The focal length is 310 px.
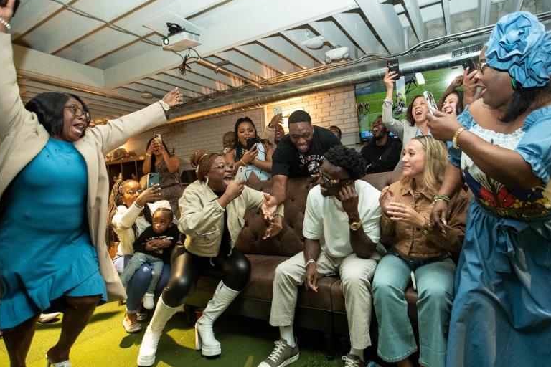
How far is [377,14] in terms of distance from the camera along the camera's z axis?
4.58m

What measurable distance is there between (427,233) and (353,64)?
4.96 m

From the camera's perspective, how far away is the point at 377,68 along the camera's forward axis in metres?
5.61

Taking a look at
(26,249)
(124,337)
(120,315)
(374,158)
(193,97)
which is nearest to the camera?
(26,249)

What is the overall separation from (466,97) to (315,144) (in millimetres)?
1411

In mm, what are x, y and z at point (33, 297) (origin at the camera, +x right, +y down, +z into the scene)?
(-1310, 628, 1780)

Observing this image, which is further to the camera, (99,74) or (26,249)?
(99,74)

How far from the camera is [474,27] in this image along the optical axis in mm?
5210

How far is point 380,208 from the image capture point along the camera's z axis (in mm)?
2117

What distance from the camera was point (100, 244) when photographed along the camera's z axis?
2.04 metres

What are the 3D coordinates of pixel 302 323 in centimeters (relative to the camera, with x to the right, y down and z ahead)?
(20, 103, 221)

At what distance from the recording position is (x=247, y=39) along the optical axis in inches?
196

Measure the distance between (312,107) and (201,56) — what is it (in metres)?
2.71

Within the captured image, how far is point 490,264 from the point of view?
141 cm

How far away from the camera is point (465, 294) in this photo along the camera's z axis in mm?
1437

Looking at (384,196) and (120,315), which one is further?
(120,315)

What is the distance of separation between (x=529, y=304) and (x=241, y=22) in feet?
16.5

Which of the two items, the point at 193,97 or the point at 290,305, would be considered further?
the point at 193,97

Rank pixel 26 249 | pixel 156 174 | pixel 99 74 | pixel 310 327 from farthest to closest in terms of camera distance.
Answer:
pixel 99 74 > pixel 156 174 > pixel 310 327 > pixel 26 249

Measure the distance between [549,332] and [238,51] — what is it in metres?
6.01

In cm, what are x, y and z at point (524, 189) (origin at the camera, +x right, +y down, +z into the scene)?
(104, 3, 119)

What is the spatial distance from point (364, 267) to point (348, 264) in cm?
12

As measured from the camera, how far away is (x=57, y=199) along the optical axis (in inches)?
72.8
